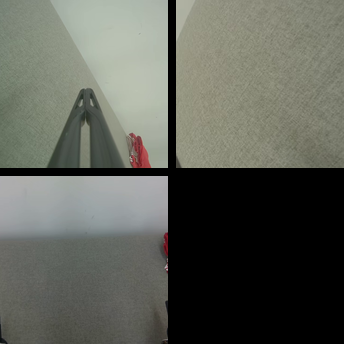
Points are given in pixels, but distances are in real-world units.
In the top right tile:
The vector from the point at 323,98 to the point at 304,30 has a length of 0.06 m.
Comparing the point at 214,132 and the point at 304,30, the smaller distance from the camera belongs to the point at 304,30.
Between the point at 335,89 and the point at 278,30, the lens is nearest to the point at 335,89.
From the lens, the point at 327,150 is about 0.17 m away.
